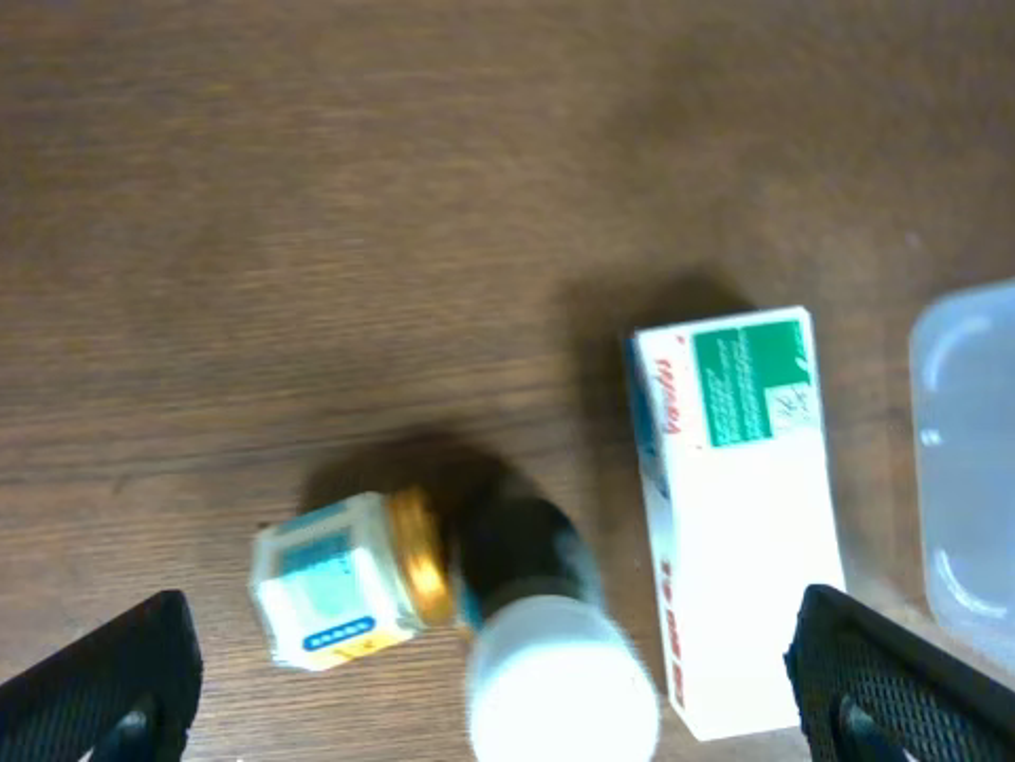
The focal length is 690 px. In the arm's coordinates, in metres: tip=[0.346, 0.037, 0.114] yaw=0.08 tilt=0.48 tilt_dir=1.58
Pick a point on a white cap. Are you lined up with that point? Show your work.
White cap: pixel (563, 699)
Spot straight below the gripper: (486, 535)
Offset right in the picture ≈ 0.012 m
Offset up in the picture ≈ -0.016 m
Picture right, in the arm's axes = (cos(yaw), sin(yaw)) = (cos(0.08), sin(0.08)) = (0.997, 0.080)
Picture up, in the arm's axes = (-sin(yaw), cos(yaw)) = (-0.080, 0.997)
Move = offset right * picture right + offset up * picture up = 0.012 * (0.997, 0.080) + (-0.016) * (-0.080, 0.997) = (0.013, -0.015) m
New position = tip + move = (0.346, 0.037) + (0.013, -0.015) = (0.359, 0.022) m
Length of the move = sqrt(0.013^2 + (-0.015)^2) = 0.01985 m
Lined up (within 0.02 m)? 0.01985 < 0.02, so yes
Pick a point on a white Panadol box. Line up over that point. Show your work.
White Panadol box: pixel (726, 409)
Spot straight below the gripper: (486, 535)
Offset right in the picture ≈ 0.068 m
Offset up in the picture ≈ 0.029 m
Picture right, in the arm's axes = (cos(yaw), sin(yaw)) = (cos(0.08), sin(0.08)) = (0.997, 0.080)
Picture up, in the arm's axes = (-sin(yaw), cos(yaw)) = (-0.080, 0.997)
Move = offset right * picture right + offset up * picture up = 0.068 * (0.997, 0.080) + 0.029 * (-0.080, 0.997) = (0.065, 0.034) m
New position = tip + move = (0.346, 0.037) + (0.065, 0.034) = (0.411, 0.071) m
Length of the move = sqrt(0.065^2 + 0.034^2) = 0.073 m
Already lined up (within 0.02 m)? 0.073 >= 0.02, so no
